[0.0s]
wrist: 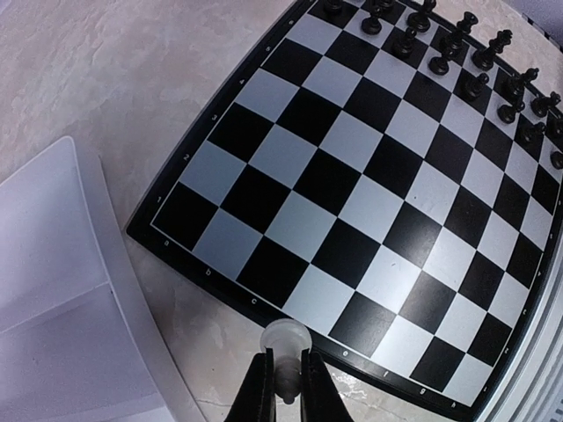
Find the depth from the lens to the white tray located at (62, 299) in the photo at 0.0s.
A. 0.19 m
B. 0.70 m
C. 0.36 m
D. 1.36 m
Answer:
A. 0.19 m
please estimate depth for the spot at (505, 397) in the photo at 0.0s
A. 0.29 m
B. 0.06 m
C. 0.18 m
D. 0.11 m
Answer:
C. 0.18 m
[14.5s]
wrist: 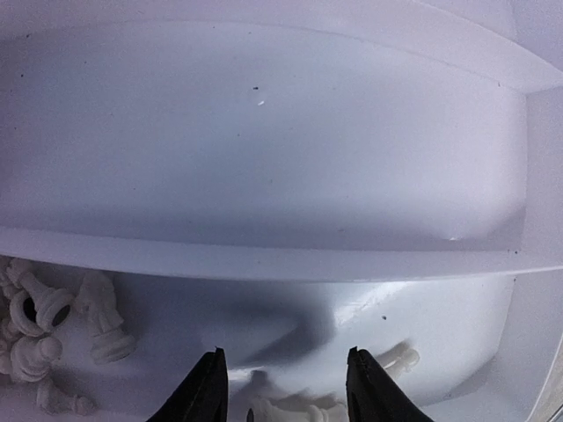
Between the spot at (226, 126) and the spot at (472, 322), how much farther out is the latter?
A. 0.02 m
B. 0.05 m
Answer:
A. 0.02 m
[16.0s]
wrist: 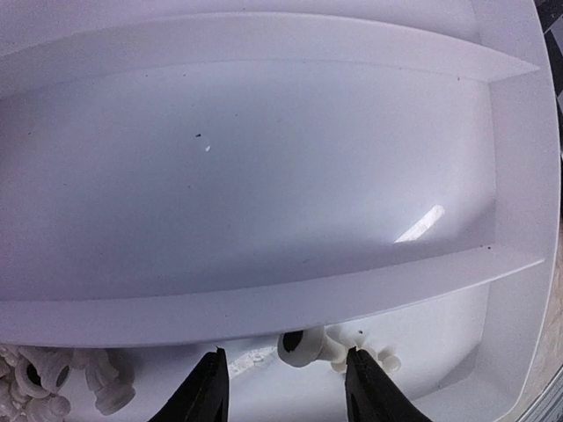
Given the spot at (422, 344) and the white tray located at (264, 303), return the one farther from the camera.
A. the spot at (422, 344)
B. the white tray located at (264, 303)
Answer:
A. the spot at (422, 344)
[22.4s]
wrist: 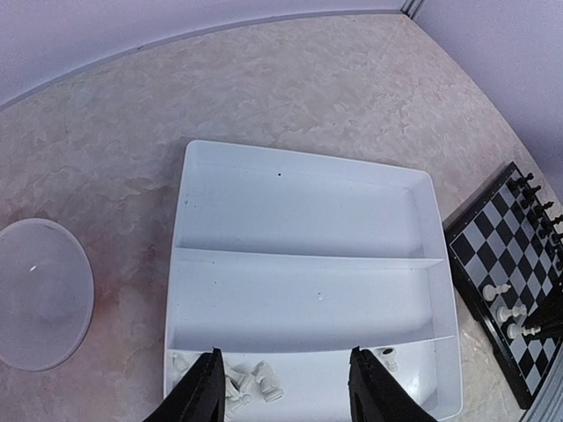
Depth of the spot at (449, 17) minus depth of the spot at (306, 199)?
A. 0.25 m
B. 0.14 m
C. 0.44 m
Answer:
A. 0.25 m
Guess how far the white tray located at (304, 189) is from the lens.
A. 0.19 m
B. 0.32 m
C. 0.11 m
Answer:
B. 0.32 m
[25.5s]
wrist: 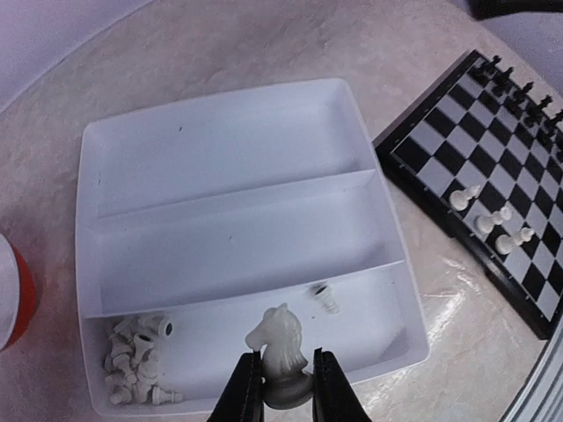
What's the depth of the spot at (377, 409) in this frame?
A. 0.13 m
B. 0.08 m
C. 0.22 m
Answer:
C. 0.22 m
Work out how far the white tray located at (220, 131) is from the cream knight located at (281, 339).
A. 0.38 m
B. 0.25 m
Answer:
B. 0.25 m
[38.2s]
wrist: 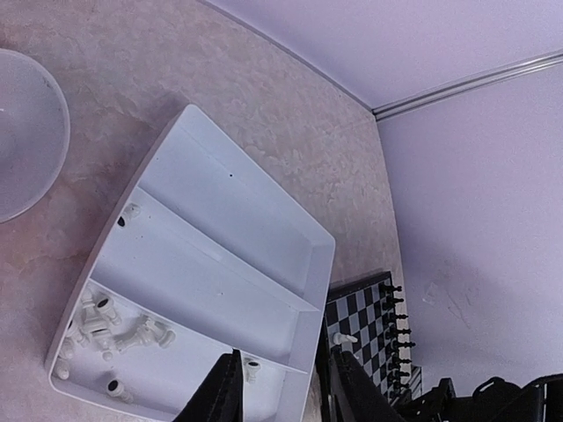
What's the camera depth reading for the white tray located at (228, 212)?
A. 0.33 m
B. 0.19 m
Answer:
A. 0.33 m
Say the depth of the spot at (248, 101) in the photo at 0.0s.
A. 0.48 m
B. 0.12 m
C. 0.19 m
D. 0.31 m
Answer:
C. 0.19 m
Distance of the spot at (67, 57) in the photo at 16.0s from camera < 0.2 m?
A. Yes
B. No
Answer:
A. Yes
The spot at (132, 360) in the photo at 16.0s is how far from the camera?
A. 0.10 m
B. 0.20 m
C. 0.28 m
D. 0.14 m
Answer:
A. 0.10 m
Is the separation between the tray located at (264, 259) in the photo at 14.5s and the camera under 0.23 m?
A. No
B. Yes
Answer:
B. Yes
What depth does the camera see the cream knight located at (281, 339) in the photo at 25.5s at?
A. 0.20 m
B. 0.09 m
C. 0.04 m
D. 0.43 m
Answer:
B. 0.09 m
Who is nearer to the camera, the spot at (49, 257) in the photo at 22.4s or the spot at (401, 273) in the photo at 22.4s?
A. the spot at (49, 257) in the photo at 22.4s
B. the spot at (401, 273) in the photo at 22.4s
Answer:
A. the spot at (49, 257) in the photo at 22.4s
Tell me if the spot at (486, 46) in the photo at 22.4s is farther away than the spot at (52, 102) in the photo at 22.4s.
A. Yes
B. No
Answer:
A. Yes
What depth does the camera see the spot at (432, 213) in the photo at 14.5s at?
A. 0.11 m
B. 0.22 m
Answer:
A. 0.11 m
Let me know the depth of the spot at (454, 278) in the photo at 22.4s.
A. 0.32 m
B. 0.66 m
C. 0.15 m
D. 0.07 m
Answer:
A. 0.32 m
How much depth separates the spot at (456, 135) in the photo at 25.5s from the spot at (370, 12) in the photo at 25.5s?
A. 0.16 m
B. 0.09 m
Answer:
B. 0.09 m
